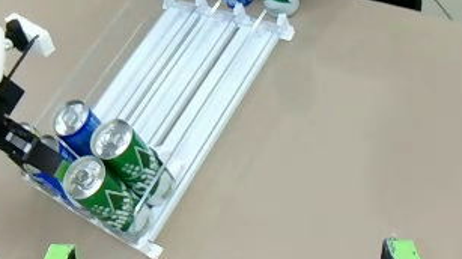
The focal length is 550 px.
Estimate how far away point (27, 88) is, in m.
0.889
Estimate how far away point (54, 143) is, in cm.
61.7
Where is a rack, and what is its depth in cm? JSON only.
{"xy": [172, 70], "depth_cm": 81.0}
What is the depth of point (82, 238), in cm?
68.8
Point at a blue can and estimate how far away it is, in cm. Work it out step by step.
Position in the image: (74, 122)
Endpoints: (64, 142), (93, 113)
Size in pixels = √((93 - 64)² + (142 - 113)²) = 41 px
Physical size ≈ 4.8 cm
Distance from the camera = focal length × physical size / size in pixels = 550 × 4.8 / 41 = 64.4 cm
